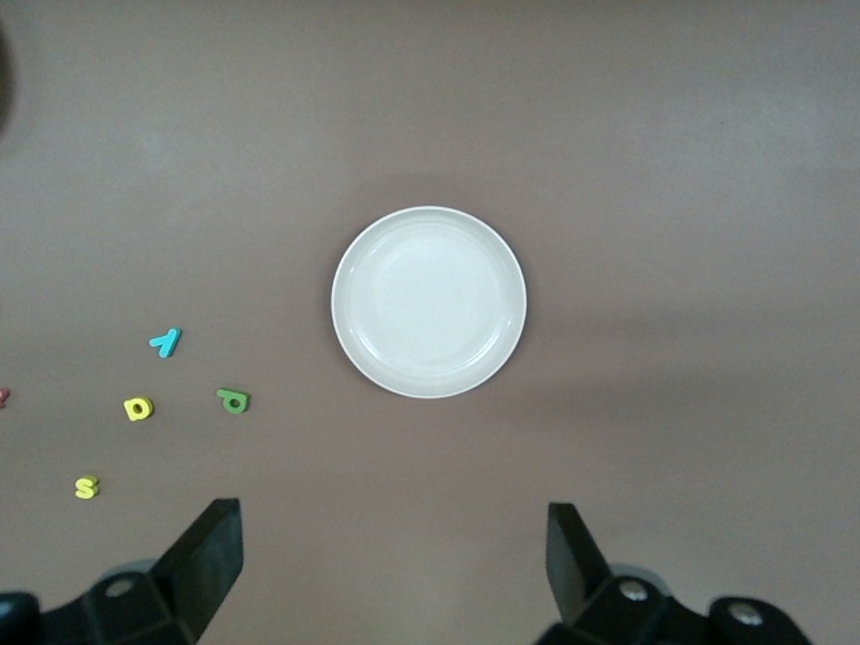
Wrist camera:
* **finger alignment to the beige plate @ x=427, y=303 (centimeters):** 0.9 to the right; 3.7 up
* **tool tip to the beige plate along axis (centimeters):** 39.2
